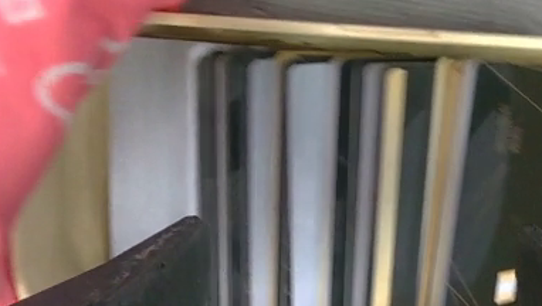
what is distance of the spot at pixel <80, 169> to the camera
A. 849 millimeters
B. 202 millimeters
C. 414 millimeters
B

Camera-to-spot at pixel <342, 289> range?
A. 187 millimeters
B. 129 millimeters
A

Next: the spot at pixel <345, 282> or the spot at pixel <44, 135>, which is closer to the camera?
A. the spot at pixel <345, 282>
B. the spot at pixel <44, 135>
B

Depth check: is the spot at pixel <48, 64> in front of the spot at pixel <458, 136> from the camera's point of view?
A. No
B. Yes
B

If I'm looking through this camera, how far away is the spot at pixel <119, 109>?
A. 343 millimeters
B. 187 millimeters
B

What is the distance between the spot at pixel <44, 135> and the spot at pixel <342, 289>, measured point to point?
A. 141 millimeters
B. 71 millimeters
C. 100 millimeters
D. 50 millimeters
C

